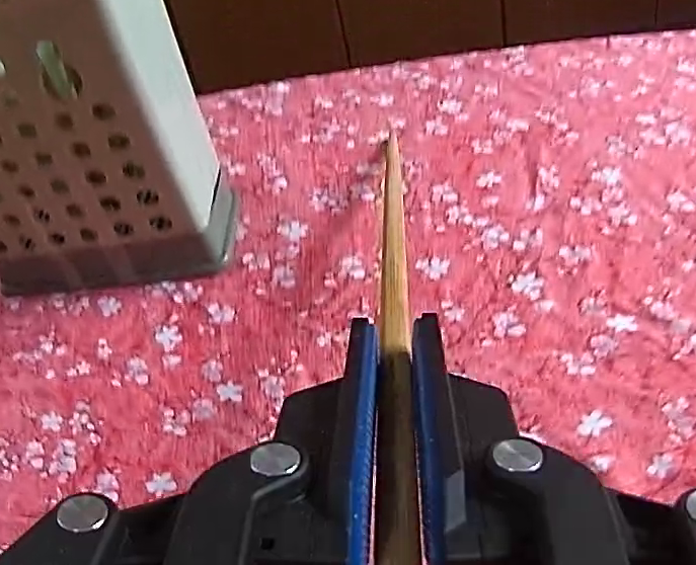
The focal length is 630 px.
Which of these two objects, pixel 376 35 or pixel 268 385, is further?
pixel 376 35

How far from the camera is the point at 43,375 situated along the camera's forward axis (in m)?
0.25

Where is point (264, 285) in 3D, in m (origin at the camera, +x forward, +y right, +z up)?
(0.261, -0.035, -0.001)

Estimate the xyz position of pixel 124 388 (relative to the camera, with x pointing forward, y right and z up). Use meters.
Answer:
(0.236, -0.088, -0.044)

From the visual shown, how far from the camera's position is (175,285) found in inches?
10.65

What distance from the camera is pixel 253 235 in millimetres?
284

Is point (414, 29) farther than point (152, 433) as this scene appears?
Yes

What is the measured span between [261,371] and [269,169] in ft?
0.40

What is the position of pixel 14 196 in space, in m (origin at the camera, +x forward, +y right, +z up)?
(0.240, -0.143, 0.031)

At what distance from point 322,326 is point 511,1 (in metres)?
1.32

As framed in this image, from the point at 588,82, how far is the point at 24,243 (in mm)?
304

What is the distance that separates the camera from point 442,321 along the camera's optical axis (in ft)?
0.76

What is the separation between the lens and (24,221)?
0.25 meters

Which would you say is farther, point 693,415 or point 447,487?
point 693,415

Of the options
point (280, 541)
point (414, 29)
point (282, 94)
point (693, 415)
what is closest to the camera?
point (280, 541)

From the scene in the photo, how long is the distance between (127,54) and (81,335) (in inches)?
5.05

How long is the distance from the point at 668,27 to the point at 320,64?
0.91 meters

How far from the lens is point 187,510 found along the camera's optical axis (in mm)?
69

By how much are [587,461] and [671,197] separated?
133mm

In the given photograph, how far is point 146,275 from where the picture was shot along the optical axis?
0.27 metres

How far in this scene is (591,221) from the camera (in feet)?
0.82

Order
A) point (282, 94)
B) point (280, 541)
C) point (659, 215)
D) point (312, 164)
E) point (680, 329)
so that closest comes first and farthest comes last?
point (280, 541) < point (680, 329) < point (659, 215) < point (312, 164) < point (282, 94)

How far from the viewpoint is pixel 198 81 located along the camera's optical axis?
4.676 ft
